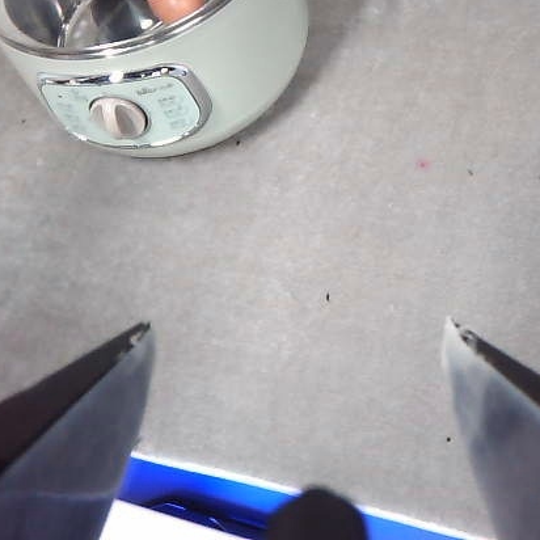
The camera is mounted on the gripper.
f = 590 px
estimated width of the knob at (119, 117): 1.5 in
